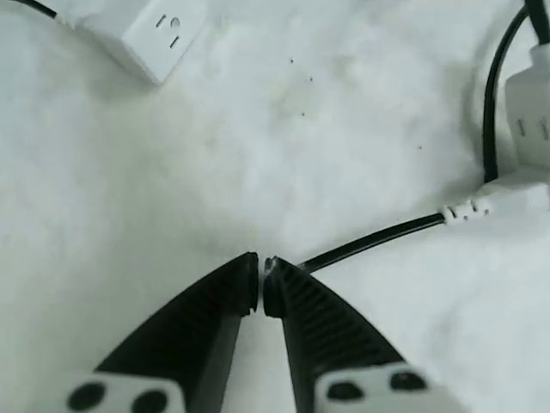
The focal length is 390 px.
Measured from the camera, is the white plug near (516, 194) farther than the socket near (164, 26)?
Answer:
No
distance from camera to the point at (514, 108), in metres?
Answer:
About 0.147 m
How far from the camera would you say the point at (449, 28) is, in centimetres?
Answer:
About 17.8 cm
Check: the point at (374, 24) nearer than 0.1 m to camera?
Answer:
No
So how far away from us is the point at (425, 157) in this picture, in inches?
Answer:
About 6.4 in
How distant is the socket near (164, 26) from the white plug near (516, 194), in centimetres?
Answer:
About 15.9 cm
